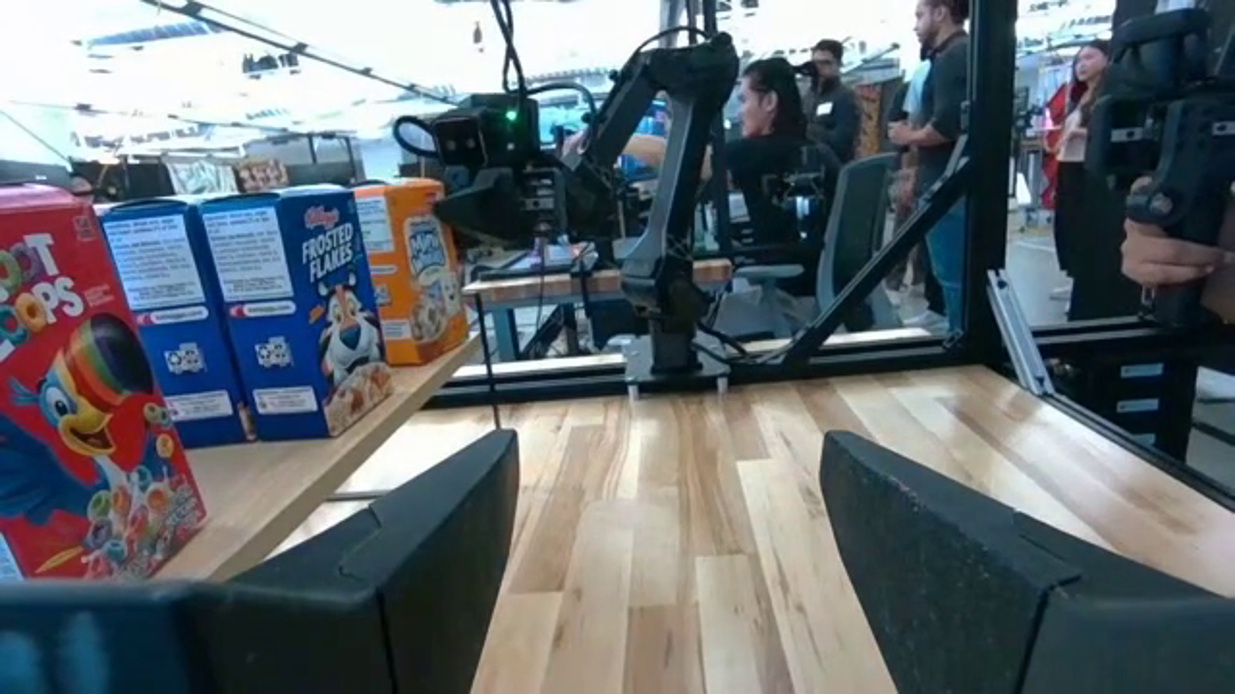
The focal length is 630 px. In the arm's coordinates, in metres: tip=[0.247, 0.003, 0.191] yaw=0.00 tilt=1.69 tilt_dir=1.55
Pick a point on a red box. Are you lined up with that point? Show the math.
Red box: at (101, 500)
Where the gripper would land if lowered vertically: below the picture
Gap right in the picture ~ -0.176 m
Gap up in the picture ~ 0.074 m
Picture right, in the arm's axes = (cos(yaw), sin(yaw)) = (cos(0.00), sin(0.00)) = (1.000, 0.000)
Picture up, in the arm's axes = (-sin(yaw), cos(yaw)) = (0.000, 1.000)
Move = gap right * picture right + gap up * picture up = -0.176 * (1.000, 0.000) + 0.074 * (0.000, 1.000) = (-0.176, 0.074) m
New position = tip + move = (0.247, 0.003) + (-0.176, 0.074) = (0.071, 0.077) m
Distance to move = sqrt((-0.176)**2 + 0.074**2) = 0.191 m
Lined up (within 0.02 m)? 0.191 >= 0.02, so no
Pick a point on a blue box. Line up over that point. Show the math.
Blue box: at (284, 240)
Where the gripper would land if lowered vertically: below the picture
Gap right in the picture ~ -0.162 m
Gap up in the picture ~ 0.190 m
Picture right, in the arm's axes = (cos(yaw), sin(yaw)) = (cos(0.00), sin(0.00)) = (1.000, 0.000)
Picture up, in the arm's axes = (-sin(yaw), cos(yaw)) = (0.000, 1.000)
Move = gap right * picture right + gap up * picture up = -0.162 * (1.000, 0.000) + 0.190 * (0.000, 1.000) = (-0.162, 0.190) m
New position = tip + move = (0.247, 0.003) + (-0.162, 0.190) = (0.085, 0.193) m
Distance to move = sqrt((-0.162)**2 + 0.190**2) = 0.250 m
Lined up before the move (within 0.02 m)? 0.250 >= 0.02, so no
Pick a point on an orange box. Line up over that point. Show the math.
Orange box: at (410, 240)
Where the gripper would land if lowered vertically: below the picture
Gap right in the picture ~ -0.141 m
Gap up in the picture ~ 0.301 m
Picture right, in the arm's axes = (cos(yaw), sin(yaw)) = (cos(0.00), sin(0.00)) = (1.000, 0.000)
Picture up, in the arm's axes = (-sin(yaw), cos(yaw)) = (0.000, 1.000)
Move = gap right * picture right + gap up * picture up = -0.141 * (1.000, 0.000) + 0.301 * (0.000, 1.000) = (-0.141, 0.301) m
New position = tip + move = (0.247, 0.003) + (-0.141, 0.301) = (0.106, 0.304) m
Distance to move = sqrt((-0.141)**2 + 0.301**2) = 0.332 m
Lined up before the move (within 0.02 m)? 0.332 >= 0.02, so no
